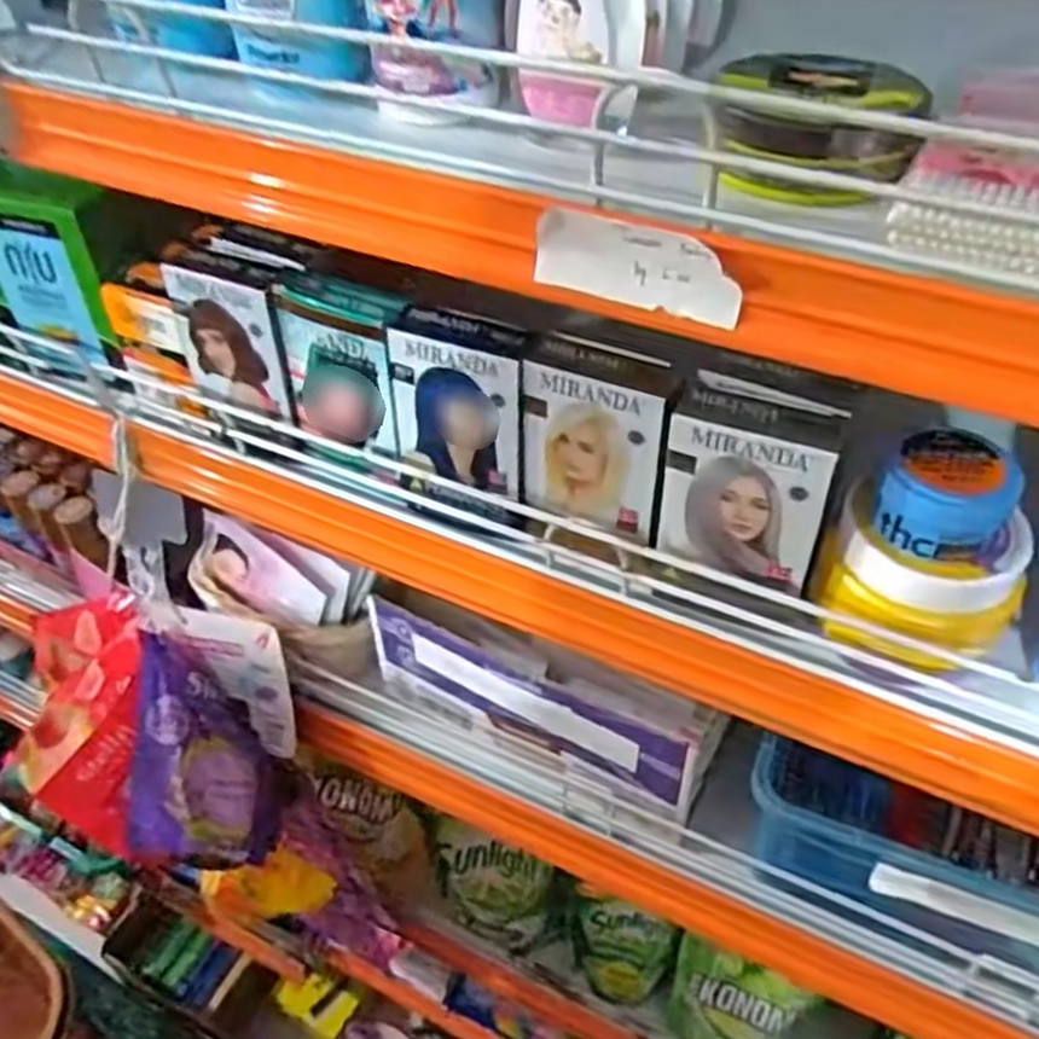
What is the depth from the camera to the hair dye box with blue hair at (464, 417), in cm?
45.7
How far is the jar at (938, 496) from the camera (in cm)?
37.9
